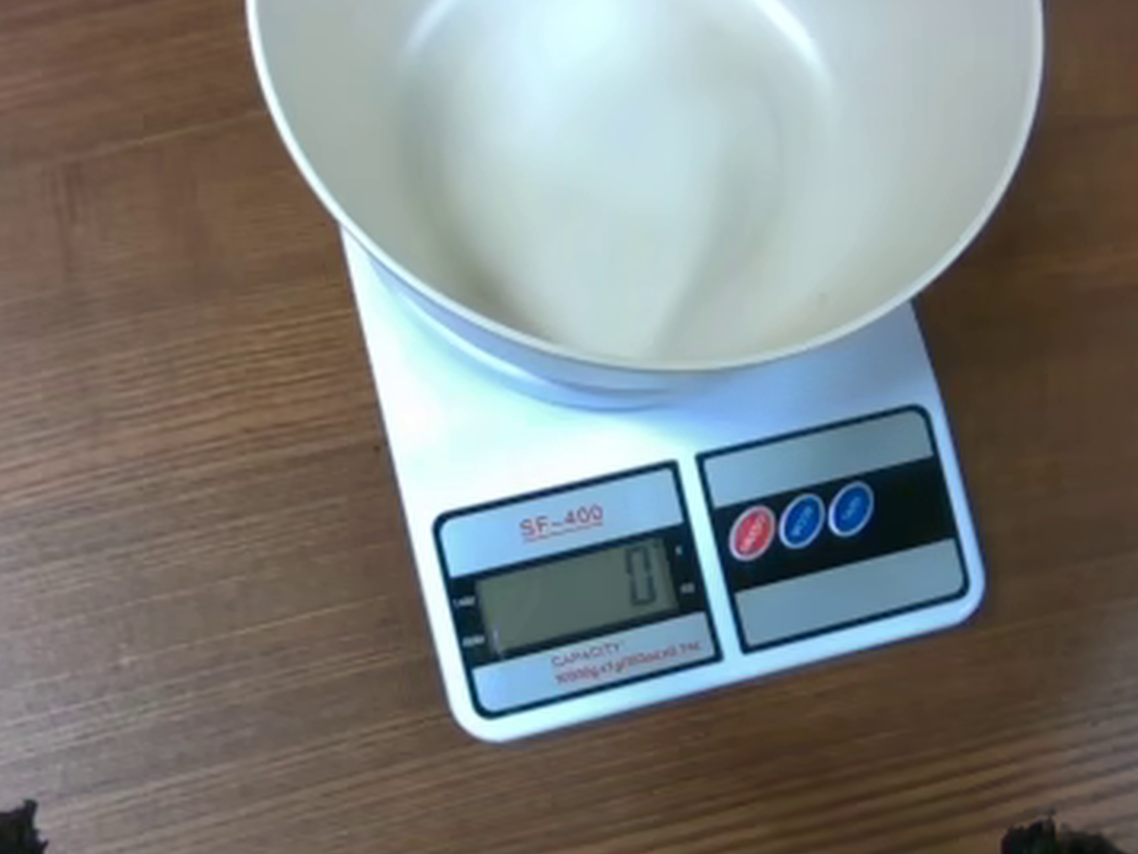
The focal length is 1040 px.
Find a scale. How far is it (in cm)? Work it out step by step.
Location: (674, 546)
Endpoints: (404, 498), (931, 374)
Span in the image = sqrt((931 - 404)**2 + (498 - 374)**2) = 541 px
Real span ~ 15.0 cm
Distance from the camera = focal length * real span / span in the image = 1040 * 15.0 / 541 = 28.8 cm
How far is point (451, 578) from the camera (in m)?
0.272
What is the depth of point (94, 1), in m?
0.314
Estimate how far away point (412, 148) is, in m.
0.268
